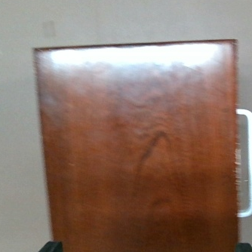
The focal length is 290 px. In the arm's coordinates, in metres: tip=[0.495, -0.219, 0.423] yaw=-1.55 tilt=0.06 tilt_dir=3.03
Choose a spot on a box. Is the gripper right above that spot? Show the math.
Box: pixel (139, 166)
Spot straight below the gripper: (161, 161)
Offset right in the picture ~ -0.029 m
Offset up in the picture ~ -0.006 m
Picture right, in the arm's axes = (cos(yaw), sin(yaw)) = (cos(-1.55), sin(-1.55)) = (0.021, -1.000)
Picture up, in the arm's axes = (-sin(yaw), cos(yaw)) = (1.000, 0.021)
Move = offset right * picture right + offset up * picture up = -0.029 * (0.021, -1.000) + (-0.006) * (1.000, 0.021) = (-0.007, 0.029) m
Target = tip + move = (0.495, -0.219) + (-0.007, 0.029) = (0.488, -0.190) m
Length of the move = sqrt((-0.007)**2 + 0.029**2) = 0.030 m
Lined up (within 0.02 m)? 0.030 >= 0.02, so no
